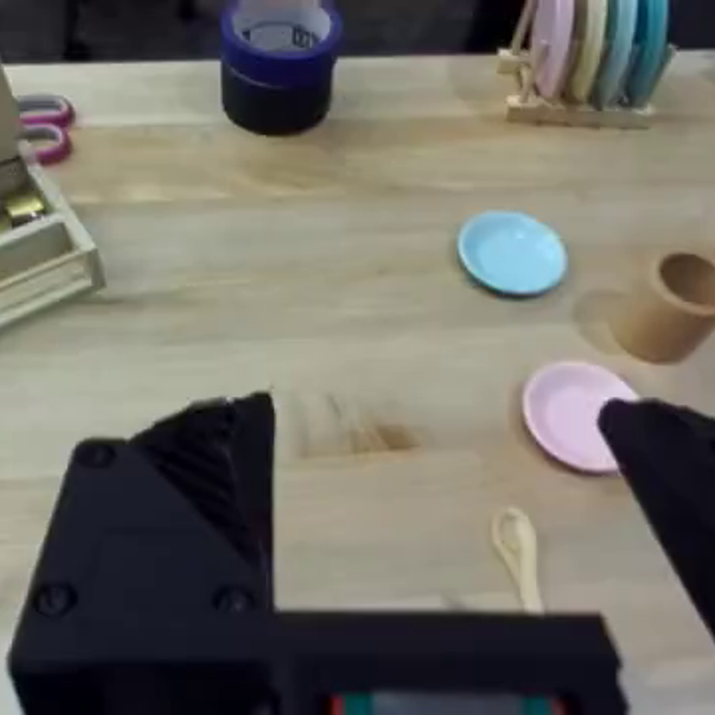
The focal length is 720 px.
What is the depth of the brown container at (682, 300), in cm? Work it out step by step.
True size ≈ 5.6 cm
Edge pixels: (642, 275), (703, 337)
Size in the image = √((703 − 642)² + (337 − 275)²) = 87 px
Distance from the camera = focal length × true size ÷ size in the image = 720 × 5.6 ÷ 87 = 46.3 cm
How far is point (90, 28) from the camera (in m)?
2.131
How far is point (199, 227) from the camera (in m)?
0.552
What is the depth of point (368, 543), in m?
0.422
